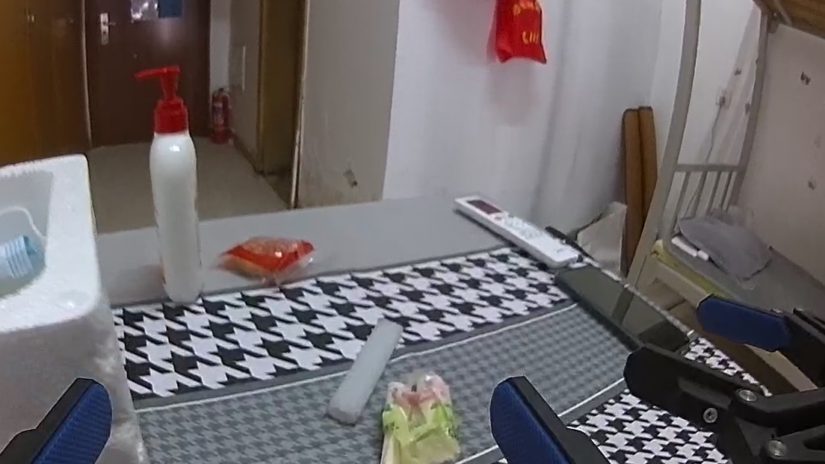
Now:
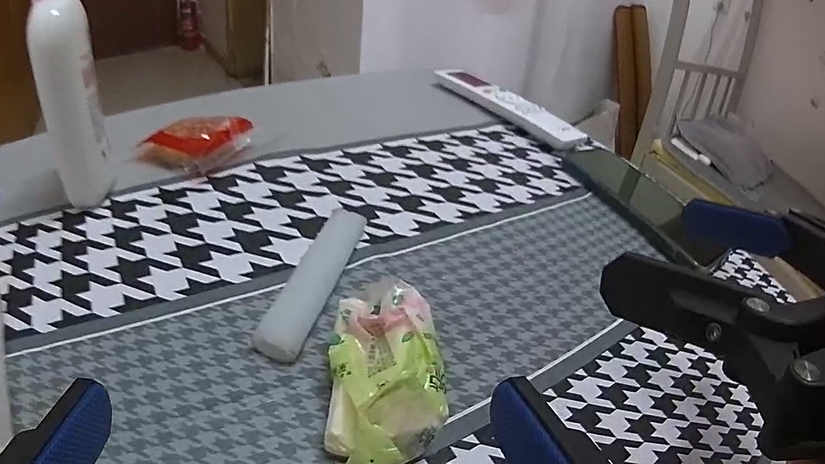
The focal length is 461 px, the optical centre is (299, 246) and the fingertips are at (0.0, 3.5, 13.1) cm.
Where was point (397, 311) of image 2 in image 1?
[427, 390]
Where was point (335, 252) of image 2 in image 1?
[381, 350]
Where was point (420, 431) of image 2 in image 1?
[443, 462]
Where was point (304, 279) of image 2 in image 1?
[360, 368]
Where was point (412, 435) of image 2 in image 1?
out of view
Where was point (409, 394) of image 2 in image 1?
[436, 439]
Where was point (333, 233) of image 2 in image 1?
[379, 336]
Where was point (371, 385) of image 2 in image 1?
[411, 434]
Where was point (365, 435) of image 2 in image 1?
out of view
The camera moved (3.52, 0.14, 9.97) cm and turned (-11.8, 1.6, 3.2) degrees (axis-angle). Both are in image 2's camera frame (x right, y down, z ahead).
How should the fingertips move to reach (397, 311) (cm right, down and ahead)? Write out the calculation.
Match in image 1: (427, 390)
Lens distortion: too large to triangulate
Depth ≈ 18.3 cm
Right of the camera = (x - centre x) × depth / focal length = (397 - 299) × 18.3 / 461 = 3.9 cm
Down from the camera = (y - centre y) × depth / focal length = (311 - 246) × 18.3 / 461 = 2.6 cm
From the fingertips = (right, down, depth) - fingertips = (3.9, 2.6, 18.3) - (0.0, 3.5, 13.1) = (3.9, -0.9, 5.2) cm
Between the fingers? no
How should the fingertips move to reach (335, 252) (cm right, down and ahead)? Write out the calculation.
Match in image 1: (381, 350)
Lens distortion: too large to triangulate
Depth ≈ 24.8 cm
Right of the camera = (x - centre x) × depth / focal length = (335 - 299) × 24.8 / 461 = 1.9 cm
Down from the camera = (y - centre y) × depth / focal length = (252 - 246) × 24.8 / 461 = 0.3 cm
From the fingertips = (right, down, depth) - fingertips = (1.9, 0.3, 24.8) - (0.0, 3.5, 13.1) = (1.9, -3.2, 11.7) cm
Between the fingers? no
